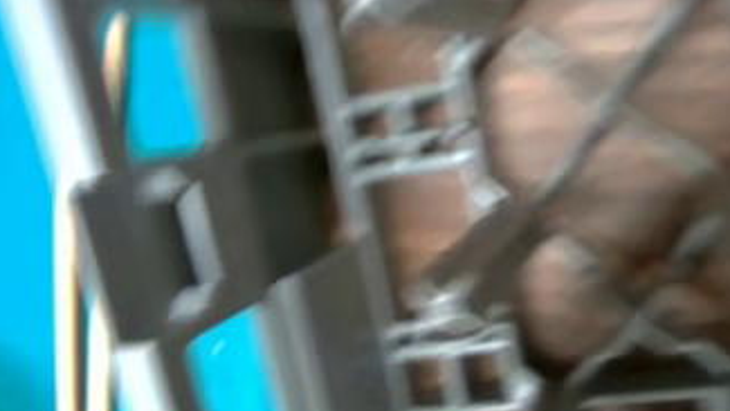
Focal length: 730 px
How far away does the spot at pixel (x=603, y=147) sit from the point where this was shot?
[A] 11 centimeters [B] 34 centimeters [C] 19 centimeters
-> C
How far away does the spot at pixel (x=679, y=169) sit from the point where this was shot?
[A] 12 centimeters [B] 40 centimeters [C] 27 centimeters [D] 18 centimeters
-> D
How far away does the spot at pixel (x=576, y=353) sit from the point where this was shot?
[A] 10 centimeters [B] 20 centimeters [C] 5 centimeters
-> B
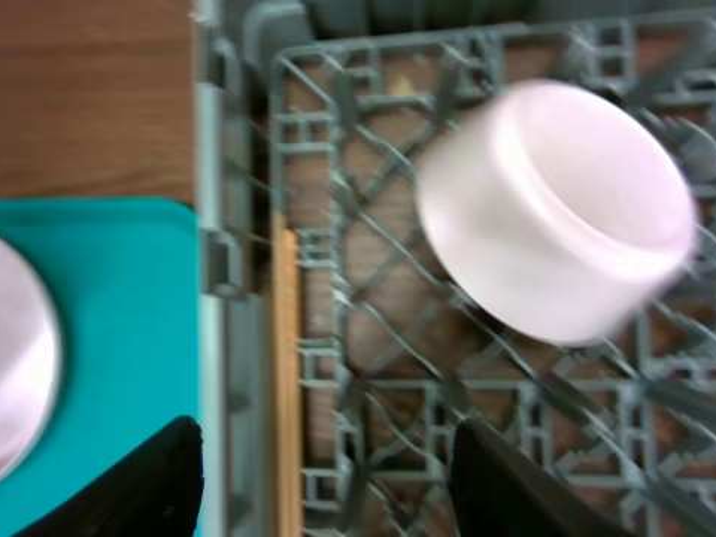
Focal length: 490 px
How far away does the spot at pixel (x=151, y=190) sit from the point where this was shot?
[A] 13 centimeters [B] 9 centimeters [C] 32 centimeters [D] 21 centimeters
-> C
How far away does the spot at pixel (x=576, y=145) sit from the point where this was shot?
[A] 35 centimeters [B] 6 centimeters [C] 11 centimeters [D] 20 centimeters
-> D
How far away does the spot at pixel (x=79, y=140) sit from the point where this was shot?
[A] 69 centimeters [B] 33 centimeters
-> B
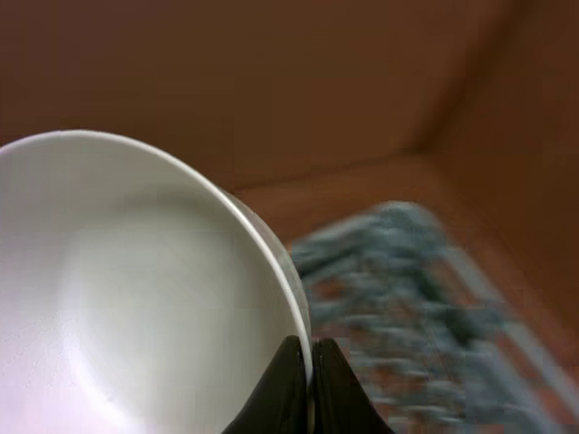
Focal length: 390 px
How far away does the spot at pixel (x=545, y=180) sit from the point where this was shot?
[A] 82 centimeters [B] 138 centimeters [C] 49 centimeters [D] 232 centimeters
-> C
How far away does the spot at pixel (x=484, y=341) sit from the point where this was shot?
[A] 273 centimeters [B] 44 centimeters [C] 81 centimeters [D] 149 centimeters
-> B
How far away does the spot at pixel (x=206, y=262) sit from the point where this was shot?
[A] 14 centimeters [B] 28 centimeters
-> A
